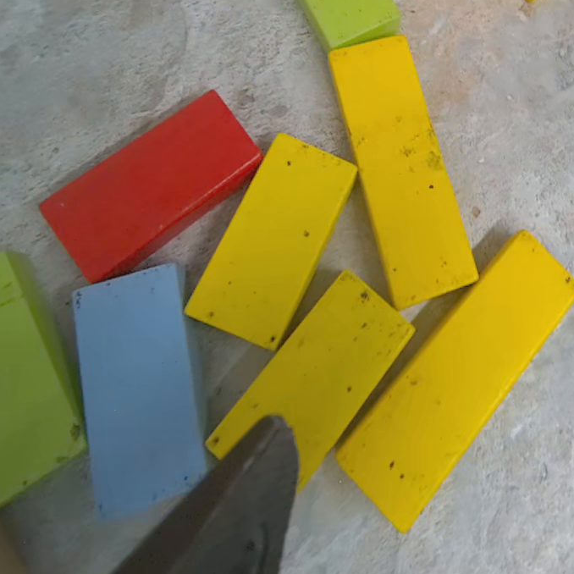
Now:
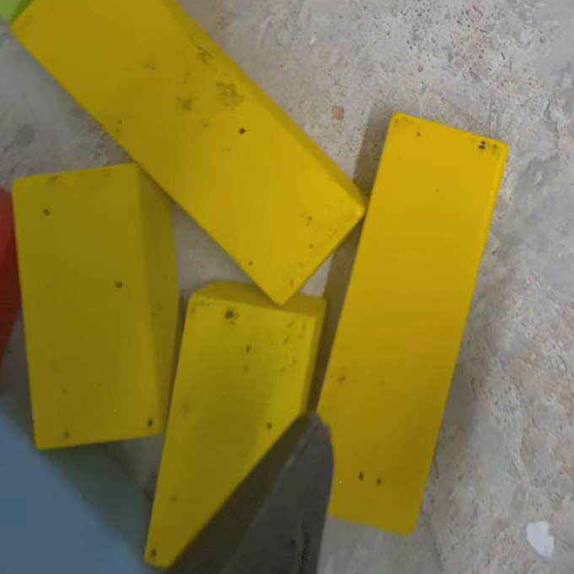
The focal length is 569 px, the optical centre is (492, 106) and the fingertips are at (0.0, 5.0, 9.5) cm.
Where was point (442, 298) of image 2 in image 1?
[499, 367]
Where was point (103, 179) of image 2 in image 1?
[334, 165]
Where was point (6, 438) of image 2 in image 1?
[167, 294]
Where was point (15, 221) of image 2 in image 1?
[265, 158]
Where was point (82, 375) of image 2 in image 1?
[247, 279]
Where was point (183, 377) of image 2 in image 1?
[310, 320]
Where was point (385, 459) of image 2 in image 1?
[415, 460]
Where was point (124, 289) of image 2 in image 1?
[308, 238]
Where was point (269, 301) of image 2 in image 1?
[391, 302]
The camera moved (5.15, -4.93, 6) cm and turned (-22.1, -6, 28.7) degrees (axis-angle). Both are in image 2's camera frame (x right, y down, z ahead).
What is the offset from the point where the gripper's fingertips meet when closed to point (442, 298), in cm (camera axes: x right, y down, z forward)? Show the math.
Match in image 1: (499, 367)
Lens distortion: small
Corrected for the turn = (499, 367) rotated by (22.1, 6, -28.7) degrees = (618, 95)
Shift in y = 95 - 298 = -203 px
Pixels from centre = 95 - 106 = -11 px
Depth = (focal length × move down - pixels from centre × move ahead) / shift = (569 × (-4.93) - (-11) × 6) / (-203) = (-2805.17 - (-66)) / (-203) = -2739.17 / (-203) = 13.5 cm
Right of the camera ≈ -1.2 cm
Down from the camera ≈ 4.3 cm
Offset = (right, down, depth) - fingertips = (-1.2, 4.3, 13.5) - (0.0, 5.0, 9.5) = (-1.2, -0.7, 4.0) cm
Would the fingertips close on that exact spot? no
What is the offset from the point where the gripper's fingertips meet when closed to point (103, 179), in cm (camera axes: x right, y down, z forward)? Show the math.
Match in image 1: (334, 165)
Lens distortion: small
Corrected for the turn = (334, 165) rotated by (22.1, 6, -28.7) degrees = (386, 6)
Shift in x = 386 - 103 = 283 px
Pixels from centre = 386 - 492 = -106 px
Depth = (focal length × move right - pixels from centre × move ahead) / shift = (569 × 5.15 - (-106) × 6) / 283 = (2930.35 - (-636)) / 283 = 3566.35 / 283 = 12.6 cm
Right of the camera = (x - centre x) × depth / focal length = (103 - 492) × 12.6 / 569 = -8.6 cm
Down from the camera = (y - centre y) × depth / focal length = (179 - 106) × 12.6 / 569 = 1.6 cm
Offset = (right, down, depth) - fingertips = (-8.6, 1.6, 12.6) - (0.0, 5.0, 9.5) = (-8.6, -3.4, 3.1) cm
Would the fingertips close on that exact spot? no
